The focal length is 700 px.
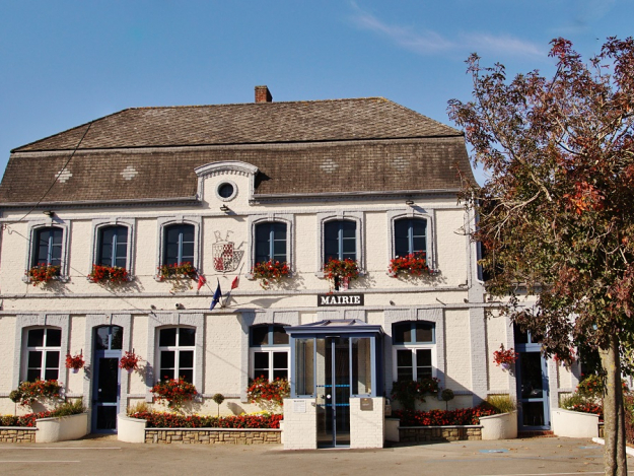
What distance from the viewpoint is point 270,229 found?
58.8ft

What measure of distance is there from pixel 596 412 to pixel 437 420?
358 cm

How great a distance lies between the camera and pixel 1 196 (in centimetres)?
1862

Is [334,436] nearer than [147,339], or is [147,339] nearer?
[334,436]

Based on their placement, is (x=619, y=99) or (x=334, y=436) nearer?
(x=619, y=99)

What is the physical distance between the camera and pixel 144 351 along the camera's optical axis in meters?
17.5

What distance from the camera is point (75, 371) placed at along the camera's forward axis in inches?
692

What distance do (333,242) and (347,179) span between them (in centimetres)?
166

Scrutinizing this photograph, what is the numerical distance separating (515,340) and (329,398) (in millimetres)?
5066

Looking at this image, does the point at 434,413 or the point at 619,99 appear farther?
the point at 434,413

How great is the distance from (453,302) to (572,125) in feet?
28.1

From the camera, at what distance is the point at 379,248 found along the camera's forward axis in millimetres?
17377

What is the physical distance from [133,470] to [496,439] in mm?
7905

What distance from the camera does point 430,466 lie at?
1224 cm

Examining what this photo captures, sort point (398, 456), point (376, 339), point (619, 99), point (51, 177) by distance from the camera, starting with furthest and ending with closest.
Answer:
1. point (51, 177)
2. point (376, 339)
3. point (398, 456)
4. point (619, 99)

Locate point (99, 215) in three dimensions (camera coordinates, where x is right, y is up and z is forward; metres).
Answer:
(-5.62, 0.58, 18.22)

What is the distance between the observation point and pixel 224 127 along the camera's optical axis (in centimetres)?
2014

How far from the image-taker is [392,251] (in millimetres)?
17293

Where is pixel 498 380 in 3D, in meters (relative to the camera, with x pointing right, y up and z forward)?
(4.33, -3.39, 16.58)

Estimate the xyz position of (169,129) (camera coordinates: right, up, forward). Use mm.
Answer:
(-4242, 3132, 20266)

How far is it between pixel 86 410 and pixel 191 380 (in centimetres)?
263

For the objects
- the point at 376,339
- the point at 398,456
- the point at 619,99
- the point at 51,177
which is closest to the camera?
the point at 619,99

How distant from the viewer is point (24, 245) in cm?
1832
